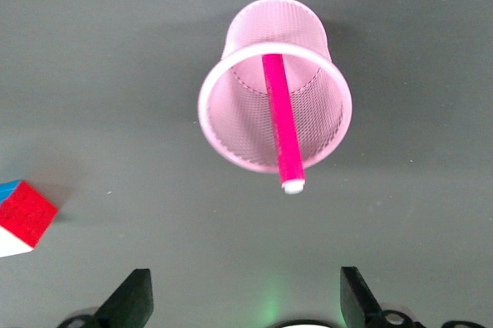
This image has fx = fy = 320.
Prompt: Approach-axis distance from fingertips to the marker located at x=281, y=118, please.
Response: Around 2.0 in to go.

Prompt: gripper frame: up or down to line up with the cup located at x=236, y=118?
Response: Shift up.

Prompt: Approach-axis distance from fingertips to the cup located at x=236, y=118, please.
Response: Around 3.1 in to go.

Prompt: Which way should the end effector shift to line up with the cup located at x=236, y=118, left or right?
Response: The cup located at x=236, y=118? left.

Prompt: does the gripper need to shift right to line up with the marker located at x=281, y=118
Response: Yes.

